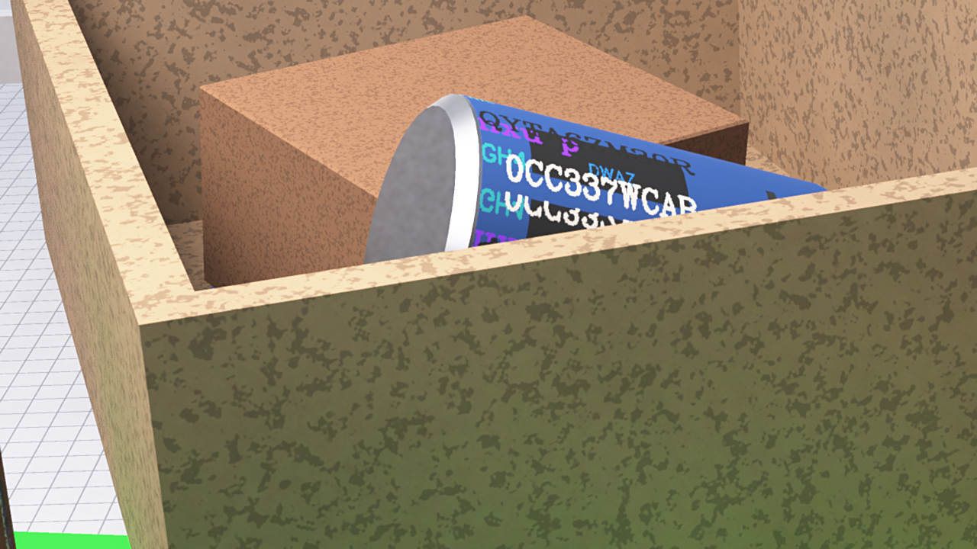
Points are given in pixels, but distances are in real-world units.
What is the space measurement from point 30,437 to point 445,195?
23.2 centimetres

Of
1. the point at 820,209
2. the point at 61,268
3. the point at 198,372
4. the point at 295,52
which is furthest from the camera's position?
the point at 295,52

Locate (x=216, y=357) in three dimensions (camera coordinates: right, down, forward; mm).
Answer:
(-58, 18, 477)

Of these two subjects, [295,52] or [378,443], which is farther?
[295,52]

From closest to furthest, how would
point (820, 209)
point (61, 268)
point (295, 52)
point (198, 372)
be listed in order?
point (198, 372) → point (820, 209) → point (61, 268) → point (295, 52)

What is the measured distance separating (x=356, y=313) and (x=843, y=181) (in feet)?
1.258

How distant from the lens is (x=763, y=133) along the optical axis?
0.900 meters

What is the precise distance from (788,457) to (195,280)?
0.342m

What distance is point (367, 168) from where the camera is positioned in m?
0.630

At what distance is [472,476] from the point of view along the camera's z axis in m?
0.504

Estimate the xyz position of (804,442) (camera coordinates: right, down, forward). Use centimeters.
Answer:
(7.4, 4.0, 52.5)

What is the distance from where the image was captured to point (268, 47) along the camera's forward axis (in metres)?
0.858

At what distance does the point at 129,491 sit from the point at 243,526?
0.367ft

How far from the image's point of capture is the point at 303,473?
492 mm

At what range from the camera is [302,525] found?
49.6cm

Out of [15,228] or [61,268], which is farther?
[15,228]

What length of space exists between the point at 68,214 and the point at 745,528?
25.1cm

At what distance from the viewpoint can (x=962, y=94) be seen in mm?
722

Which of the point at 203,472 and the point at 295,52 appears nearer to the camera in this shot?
the point at 203,472

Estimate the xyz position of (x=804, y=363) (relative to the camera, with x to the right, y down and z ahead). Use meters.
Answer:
(0.073, 0.021, 0.517)

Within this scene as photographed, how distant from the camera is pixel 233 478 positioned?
0.488m

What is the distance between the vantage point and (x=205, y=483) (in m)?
0.487

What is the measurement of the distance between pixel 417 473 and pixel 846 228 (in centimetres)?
11.2
